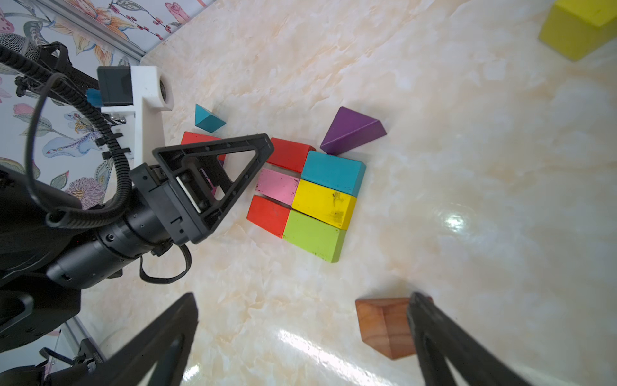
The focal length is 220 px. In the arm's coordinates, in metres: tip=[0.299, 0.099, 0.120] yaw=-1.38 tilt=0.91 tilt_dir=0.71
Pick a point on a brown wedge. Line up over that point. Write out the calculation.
Brown wedge: at (384, 327)
Spot straight below the gripper: (372, 282)
Error right in the image ≈ 0.014 m
Error up in the image ≈ -0.023 m
Image right, in the arm's axes = (cos(yaw), sin(yaw)) = (cos(-1.38), sin(-1.38)) = (0.190, -0.982)
Image up, in the arm's axes = (-sin(yaw), cos(yaw)) = (0.982, 0.190)
Move = error right * image right + error up * image up = 0.014 * (0.190, -0.982) + (-0.023) * (0.982, 0.190) = (-0.020, -0.018) m
New position = tip + move = (0.299, 0.099) + (-0.020, -0.018) = (0.279, 0.081) m
Distance to move = sqrt((-0.020)^2 + (-0.018)^2) = 0.027 m
Already lined up (within 0.02 m)? 0.027 >= 0.02, so no
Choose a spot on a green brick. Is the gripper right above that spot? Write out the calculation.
Green brick: at (313, 235)
Spot straight below the gripper: (372, 282)
Error right in the image ≈ -0.049 m
Error up in the image ≈ 0.037 m
Image right, in the arm's axes = (cos(yaw), sin(yaw)) = (cos(-1.38), sin(-1.38)) = (0.190, -0.982)
Image up, in the arm's axes = (-sin(yaw), cos(yaw)) = (0.982, 0.190)
Move = error right * image right + error up * image up = -0.049 * (0.190, -0.982) + 0.037 * (0.982, 0.190) = (0.027, 0.055) m
New position = tip + move = (0.299, 0.099) + (0.027, 0.055) = (0.326, 0.154) m
Distance to move = sqrt(0.027^2 + 0.055^2) = 0.061 m
Lined up (within 0.02 m)? 0.061 >= 0.02, so no
